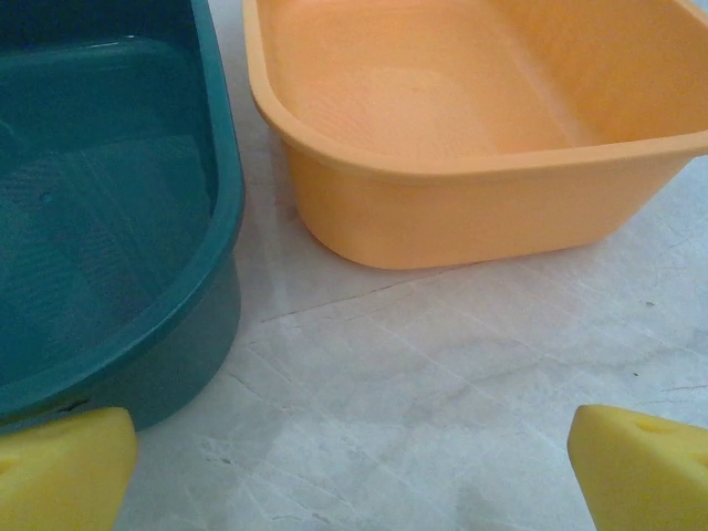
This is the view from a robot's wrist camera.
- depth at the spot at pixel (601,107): 0.202 m
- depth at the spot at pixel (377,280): 0.166 m
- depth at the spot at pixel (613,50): 0.193 m
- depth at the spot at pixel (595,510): 0.085 m
